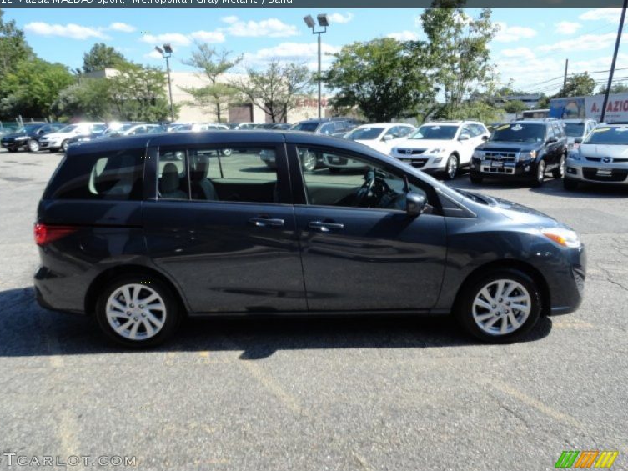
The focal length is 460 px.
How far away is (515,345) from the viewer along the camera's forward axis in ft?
12.1

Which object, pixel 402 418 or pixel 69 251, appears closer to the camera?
pixel 402 418

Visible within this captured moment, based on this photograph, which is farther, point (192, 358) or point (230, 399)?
point (192, 358)

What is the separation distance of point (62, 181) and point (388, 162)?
258 cm

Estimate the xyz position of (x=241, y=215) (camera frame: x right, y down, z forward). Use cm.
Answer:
(-56, -15, 352)

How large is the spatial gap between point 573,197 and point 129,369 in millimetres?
10654

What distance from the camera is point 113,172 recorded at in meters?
3.62

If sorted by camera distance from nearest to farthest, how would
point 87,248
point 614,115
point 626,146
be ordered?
point 87,248 < point 626,146 < point 614,115

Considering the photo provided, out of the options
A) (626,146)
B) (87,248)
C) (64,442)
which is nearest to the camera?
(64,442)

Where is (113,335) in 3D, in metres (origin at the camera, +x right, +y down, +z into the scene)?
(-1.60, 0.80, 3.62)

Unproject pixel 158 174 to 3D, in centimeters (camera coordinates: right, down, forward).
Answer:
(-123, -48, 361)

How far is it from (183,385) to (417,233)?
2.04 meters

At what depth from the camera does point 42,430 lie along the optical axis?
8.78 ft

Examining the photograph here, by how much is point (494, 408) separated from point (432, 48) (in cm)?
2544

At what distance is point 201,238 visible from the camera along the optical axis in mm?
3490

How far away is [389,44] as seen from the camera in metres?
27.4

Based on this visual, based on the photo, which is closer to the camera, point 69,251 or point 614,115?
point 69,251

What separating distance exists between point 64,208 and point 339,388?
8.18 feet

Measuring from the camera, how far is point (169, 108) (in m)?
46.0

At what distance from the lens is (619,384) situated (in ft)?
10.2

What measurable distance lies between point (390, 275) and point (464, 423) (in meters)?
1.22

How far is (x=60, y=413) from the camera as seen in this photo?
2.84m

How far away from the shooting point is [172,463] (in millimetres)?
2411
